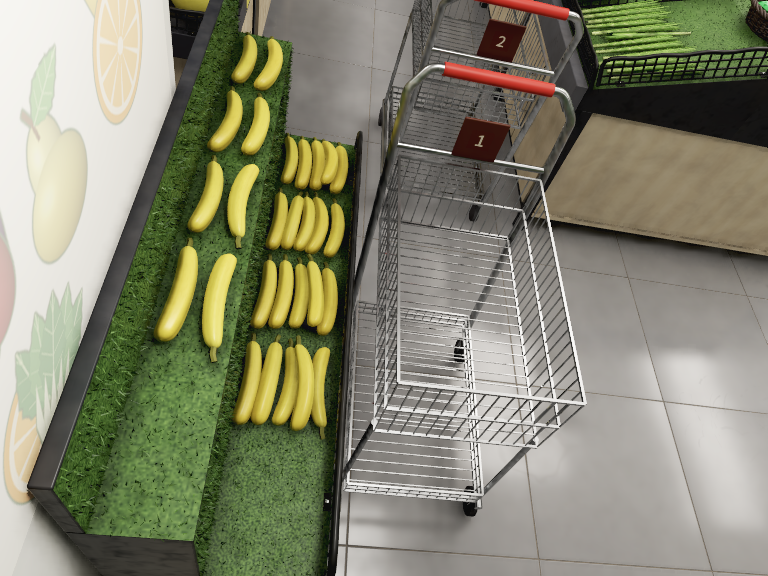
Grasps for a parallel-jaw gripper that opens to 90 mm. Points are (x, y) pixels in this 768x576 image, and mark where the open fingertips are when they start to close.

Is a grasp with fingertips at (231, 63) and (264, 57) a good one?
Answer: Yes

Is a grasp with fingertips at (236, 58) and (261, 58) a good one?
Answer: Yes

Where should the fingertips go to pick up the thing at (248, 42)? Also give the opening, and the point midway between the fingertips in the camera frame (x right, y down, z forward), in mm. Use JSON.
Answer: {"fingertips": [[236, 60], [260, 65]], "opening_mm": 52, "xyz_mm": [-295, -489, 1287]}

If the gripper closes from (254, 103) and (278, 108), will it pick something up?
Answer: No

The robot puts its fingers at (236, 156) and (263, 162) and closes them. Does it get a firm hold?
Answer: No

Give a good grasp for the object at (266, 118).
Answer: [[247, 127], [273, 132]]

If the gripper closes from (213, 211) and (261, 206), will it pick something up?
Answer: No

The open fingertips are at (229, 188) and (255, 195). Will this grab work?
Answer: Yes

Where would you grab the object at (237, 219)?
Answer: [[224, 206], [249, 209]]

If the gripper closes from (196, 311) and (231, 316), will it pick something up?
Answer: Yes

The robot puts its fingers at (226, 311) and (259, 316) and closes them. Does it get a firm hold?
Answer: No

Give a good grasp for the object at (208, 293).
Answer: [[196, 306], [231, 310]]

